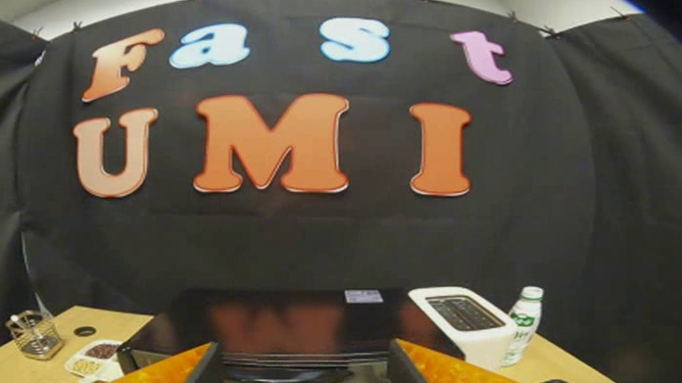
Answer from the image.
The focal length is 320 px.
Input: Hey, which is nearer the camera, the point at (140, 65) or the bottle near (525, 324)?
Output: bottle near (525, 324)
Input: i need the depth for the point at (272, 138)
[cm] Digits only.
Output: 71.5
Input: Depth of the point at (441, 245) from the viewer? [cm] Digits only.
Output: 74.2
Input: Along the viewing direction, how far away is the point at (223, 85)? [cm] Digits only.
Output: 71.3
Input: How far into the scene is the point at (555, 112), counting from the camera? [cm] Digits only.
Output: 76.8
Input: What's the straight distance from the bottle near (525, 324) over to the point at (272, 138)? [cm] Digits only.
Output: 68.2
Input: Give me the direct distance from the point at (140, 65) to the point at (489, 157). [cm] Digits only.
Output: 96.9
